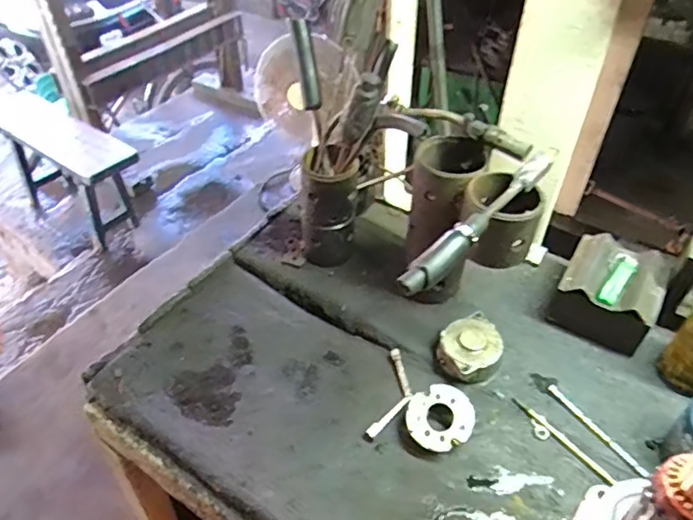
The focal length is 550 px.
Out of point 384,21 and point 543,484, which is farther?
point 384,21

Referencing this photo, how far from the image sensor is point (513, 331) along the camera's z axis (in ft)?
2.544

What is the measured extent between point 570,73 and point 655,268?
312 mm

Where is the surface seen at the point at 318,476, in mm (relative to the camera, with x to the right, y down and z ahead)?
(-32, 252, 645)

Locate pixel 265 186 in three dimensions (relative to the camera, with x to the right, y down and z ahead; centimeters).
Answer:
(-37.2, -33.4, 253.6)

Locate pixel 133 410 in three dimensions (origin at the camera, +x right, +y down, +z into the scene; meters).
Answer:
(-0.270, 0.191, 0.701)

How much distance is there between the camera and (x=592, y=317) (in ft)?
2.437

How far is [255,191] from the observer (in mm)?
2547

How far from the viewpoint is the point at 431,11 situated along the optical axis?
0.734 metres

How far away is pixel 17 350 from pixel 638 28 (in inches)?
88.32

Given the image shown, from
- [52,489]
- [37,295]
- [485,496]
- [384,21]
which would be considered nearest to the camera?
[485,496]

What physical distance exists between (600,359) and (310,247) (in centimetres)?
44.0

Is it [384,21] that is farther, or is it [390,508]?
[384,21]

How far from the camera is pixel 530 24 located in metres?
0.818

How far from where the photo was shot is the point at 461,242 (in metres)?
0.559

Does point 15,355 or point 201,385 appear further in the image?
point 15,355

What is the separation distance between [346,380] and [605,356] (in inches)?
14.04

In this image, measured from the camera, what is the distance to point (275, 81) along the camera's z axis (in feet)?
7.673

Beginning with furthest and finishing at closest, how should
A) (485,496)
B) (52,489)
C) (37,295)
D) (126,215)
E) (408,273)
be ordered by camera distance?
(126,215) → (37,295) → (52,489) → (485,496) → (408,273)

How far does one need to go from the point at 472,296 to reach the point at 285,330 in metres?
0.293

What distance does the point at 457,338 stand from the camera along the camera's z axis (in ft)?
2.373

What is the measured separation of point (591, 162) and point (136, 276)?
5.408ft

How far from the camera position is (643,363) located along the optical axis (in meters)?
0.746
